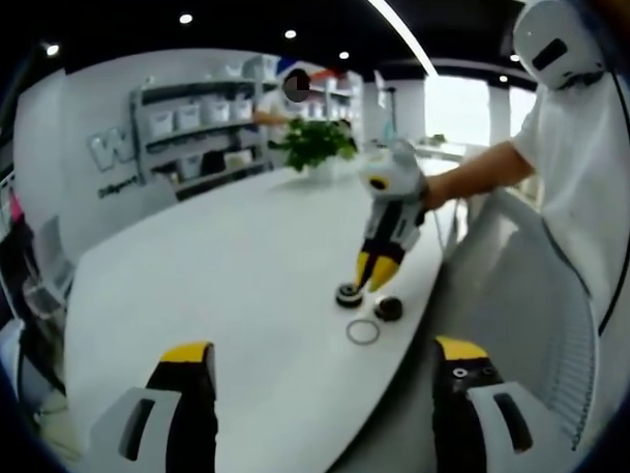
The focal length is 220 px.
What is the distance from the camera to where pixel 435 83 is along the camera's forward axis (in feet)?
11.357

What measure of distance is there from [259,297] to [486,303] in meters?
0.342

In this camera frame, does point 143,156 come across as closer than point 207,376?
No

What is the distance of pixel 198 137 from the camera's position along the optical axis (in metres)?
2.293

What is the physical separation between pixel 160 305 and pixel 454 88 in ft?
18.159

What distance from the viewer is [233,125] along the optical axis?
221.8 cm

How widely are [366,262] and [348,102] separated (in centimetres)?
438.0

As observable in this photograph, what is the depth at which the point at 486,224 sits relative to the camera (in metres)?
0.280

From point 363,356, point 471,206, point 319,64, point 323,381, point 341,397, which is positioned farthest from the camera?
point 319,64

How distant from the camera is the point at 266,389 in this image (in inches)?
8.02

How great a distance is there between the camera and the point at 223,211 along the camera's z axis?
787 millimetres

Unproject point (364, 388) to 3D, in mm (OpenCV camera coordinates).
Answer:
(54, 167, 196)

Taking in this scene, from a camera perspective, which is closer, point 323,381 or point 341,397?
point 341,397

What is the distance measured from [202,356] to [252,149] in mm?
3236

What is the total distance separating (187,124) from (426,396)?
2451 millimetres

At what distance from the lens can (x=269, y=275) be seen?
1.329 feet

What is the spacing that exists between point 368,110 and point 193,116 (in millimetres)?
3978

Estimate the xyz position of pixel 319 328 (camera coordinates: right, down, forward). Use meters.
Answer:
(0.005, 0.126, 0.284)

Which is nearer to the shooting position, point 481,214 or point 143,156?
point 481,214

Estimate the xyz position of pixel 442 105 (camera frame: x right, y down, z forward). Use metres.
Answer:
(2.756, -2.901, 3.600)

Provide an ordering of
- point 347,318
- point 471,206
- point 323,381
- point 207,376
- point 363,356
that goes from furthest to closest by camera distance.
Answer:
point 471,206 > point 347,318 > point 363,356 > point 323,381 > point 207,376

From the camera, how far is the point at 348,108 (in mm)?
3749

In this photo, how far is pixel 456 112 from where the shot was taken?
347.0cm
